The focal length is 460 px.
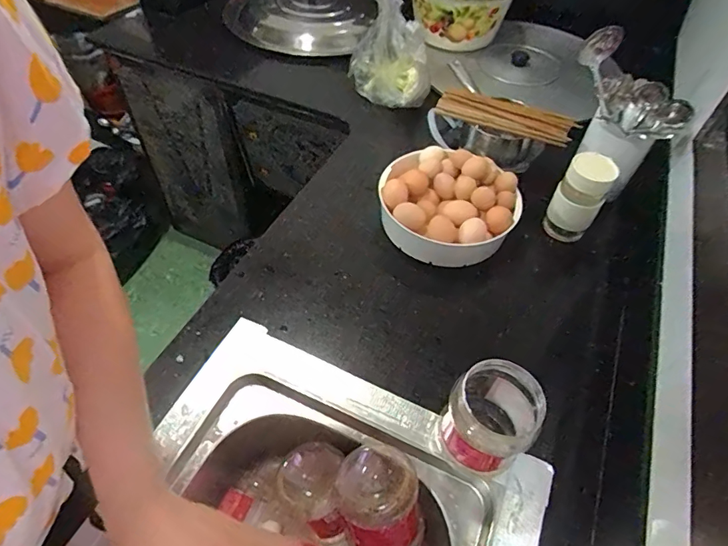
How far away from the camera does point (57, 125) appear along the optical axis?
26.4 cm

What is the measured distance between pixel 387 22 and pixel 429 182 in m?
0.360

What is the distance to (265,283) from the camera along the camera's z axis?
27.15 inches

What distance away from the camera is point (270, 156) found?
1189mm

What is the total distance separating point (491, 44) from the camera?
3.402 ft

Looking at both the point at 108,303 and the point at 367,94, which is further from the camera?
the point at 367,94

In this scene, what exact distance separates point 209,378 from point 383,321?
249 mm

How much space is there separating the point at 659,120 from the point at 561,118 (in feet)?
0.460

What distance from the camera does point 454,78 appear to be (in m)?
0.902

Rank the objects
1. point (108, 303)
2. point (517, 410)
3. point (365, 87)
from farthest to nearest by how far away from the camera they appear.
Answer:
point (365, 87) > point (517, 410) > point (108, 303)

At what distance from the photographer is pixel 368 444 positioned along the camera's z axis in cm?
56.3

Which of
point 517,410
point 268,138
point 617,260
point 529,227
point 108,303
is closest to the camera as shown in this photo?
point 108,303

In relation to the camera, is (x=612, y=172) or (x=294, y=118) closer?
(x=612, y=172)

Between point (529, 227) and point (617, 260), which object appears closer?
point (617, 260)

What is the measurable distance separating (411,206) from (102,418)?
49.2 cm

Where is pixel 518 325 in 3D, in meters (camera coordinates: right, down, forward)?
(0.261, 0.090, 0.776)

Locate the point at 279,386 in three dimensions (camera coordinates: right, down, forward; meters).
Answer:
(-0.110, 0.148, 0.598)

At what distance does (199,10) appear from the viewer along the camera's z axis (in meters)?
1.250

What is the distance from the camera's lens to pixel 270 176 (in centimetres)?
124.0

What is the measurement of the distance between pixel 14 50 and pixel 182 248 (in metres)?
1.464

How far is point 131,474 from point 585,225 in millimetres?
676

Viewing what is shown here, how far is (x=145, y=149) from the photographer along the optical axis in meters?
1.378

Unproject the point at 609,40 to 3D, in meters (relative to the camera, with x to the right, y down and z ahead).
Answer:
(0.350, -0.333, 0.656)
